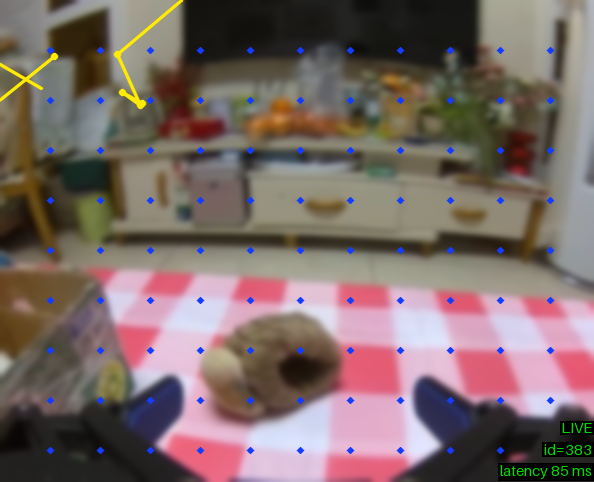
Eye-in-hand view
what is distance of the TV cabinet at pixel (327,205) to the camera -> about 124.3 cm
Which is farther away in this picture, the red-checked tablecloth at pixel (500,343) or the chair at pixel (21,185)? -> the chair
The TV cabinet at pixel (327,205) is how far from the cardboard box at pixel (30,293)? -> about 107.0 cm
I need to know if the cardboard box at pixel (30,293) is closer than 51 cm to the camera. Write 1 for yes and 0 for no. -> 1
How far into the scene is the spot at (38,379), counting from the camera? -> about 14.4 cm
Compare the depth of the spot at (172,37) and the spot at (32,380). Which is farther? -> the spot at (172,37)
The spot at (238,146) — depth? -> about 121.0 cm
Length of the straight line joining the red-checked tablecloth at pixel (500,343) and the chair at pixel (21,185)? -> about 162.0 cm
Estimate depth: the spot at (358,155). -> about 126.5 cm
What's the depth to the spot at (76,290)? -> about 21.6 cm
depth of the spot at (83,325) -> about 18.8 cm
